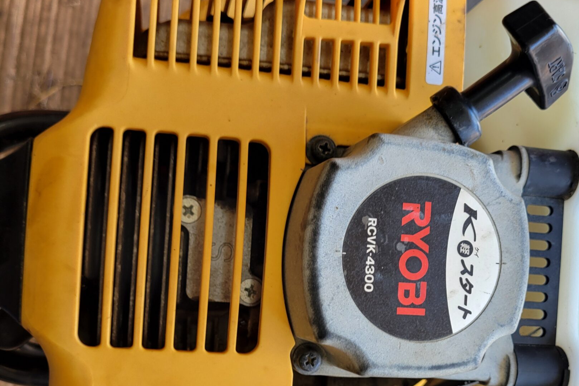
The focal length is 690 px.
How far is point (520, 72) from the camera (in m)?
0.271
